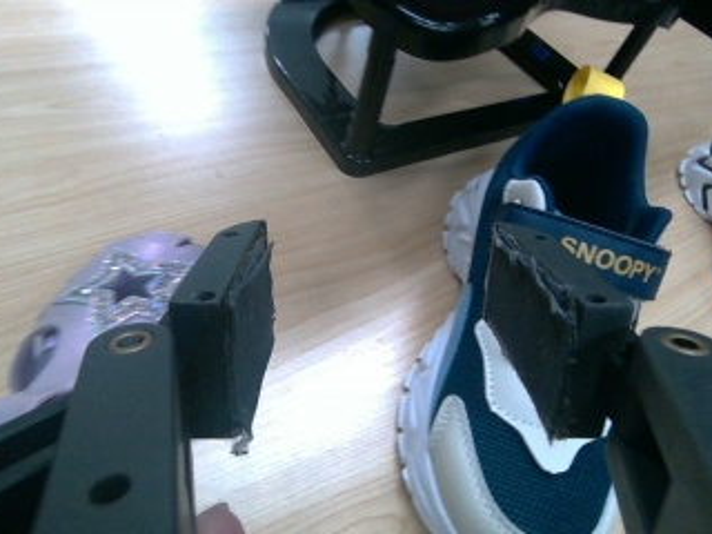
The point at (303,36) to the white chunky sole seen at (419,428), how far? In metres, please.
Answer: 0.311 m
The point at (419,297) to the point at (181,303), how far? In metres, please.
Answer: 0.198 m
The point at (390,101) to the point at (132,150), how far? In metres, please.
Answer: 0.188 m
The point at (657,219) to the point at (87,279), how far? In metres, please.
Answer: 0.227 m
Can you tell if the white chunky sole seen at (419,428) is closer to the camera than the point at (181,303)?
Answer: nope
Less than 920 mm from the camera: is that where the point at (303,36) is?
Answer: yep
